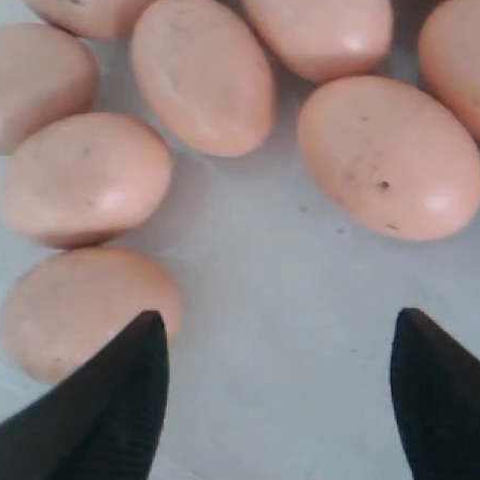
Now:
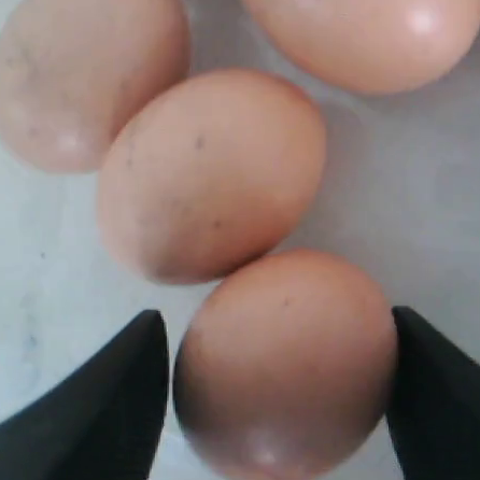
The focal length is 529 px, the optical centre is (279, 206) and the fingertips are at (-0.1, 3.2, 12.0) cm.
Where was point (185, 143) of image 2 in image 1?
[76, 150]
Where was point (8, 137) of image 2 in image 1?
out of view
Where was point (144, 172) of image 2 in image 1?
[44, 163]
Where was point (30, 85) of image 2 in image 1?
out of view
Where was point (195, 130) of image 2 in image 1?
[84, 143]
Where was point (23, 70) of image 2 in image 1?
out of view
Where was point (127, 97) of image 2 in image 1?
[45, 112]
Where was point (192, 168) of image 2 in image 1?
[78, 166]
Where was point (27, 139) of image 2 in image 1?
out of view
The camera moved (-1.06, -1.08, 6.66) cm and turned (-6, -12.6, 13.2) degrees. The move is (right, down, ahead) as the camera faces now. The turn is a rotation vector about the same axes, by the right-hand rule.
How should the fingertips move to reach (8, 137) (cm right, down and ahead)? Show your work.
In image 1: out of view, so can't triangulate
Estimated depth ~ 12.6 cm
Right of the camera = (x - centre x) * depth / focal length = (8 - 279) * 12.6 / 529 = -6.5 cm
Down from the camera = (y - centre y) * depth / focal length = (137 - 206) * 12.6 / 529 = -1.6 cm
Offset = (right, down, depth) - fingertips = (-6.5, -1.6, 12.6) - (-0.1, 3.2, 12.0) = (-6.4, -4.8, 0.6) cm
Between the fingers? no
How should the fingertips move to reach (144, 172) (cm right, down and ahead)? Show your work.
In image 1: (44, 163)
Lens distortion: small
Corrected for the turn = (44, 163) rotated by (6, 12.6, -13.2) degrees = (161, 151)
Shift in y = 151 - 172 = -21 px
Pixels from centre = 151 - 206 = -55 px
Depth = (focal length * move down - pixels from centre * move ahead) / shift = (529 * (-1.08) - (-55) * 6.66) / (-21) = (-571.32 - (-366.3)) / (-21) = -205.02 / (-21) = 9.8 cm
Right of the camera = (x - centre x) * depth / focal length = (144 - 279) * 9.8 / 529 = -2.5 cm
Down from the camera = (y - centre y) * depth / focal length = (172 - 206) * 9.8 / 529 = -0.6 cm
Offset = (right, down, depth) - fingertips = (-2.5, -0.6, 9.8) - (-0.1, 3.2, 12.0) = (-2.4, -3.8, -2.2) cm
Between the fingers? no
